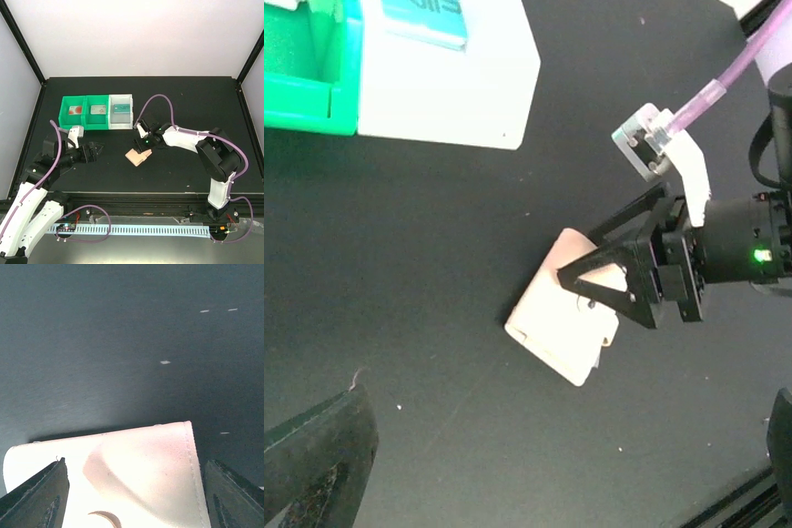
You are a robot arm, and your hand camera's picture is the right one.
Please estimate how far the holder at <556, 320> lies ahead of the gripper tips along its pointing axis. 8.1in along the approach axis.
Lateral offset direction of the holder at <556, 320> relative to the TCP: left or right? Left!
